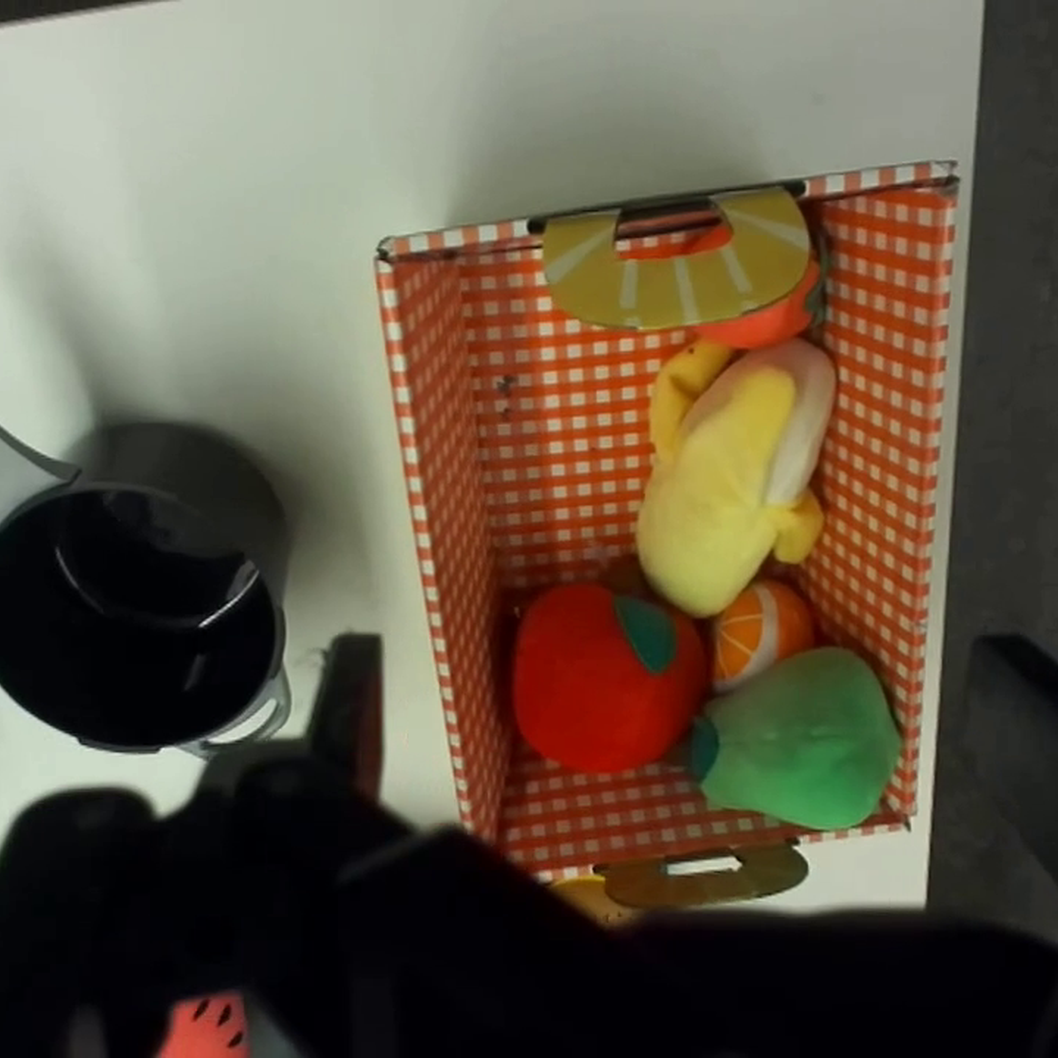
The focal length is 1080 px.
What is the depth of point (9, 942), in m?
0.091
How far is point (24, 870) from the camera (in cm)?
10.0
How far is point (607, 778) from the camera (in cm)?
46.9
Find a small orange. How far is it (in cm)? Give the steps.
Location: (766, 622)
Opposite edges: (713, 651), (807, 602)
Size in pixels = sqrt((807 - 713)**2 + (651 - 602)**2) = 106 px
True size ~ 4.5 cm
Distance from the camera = focal length * true size / size in pixels = 1080 * 4.5 / 106 = 45.8 cm
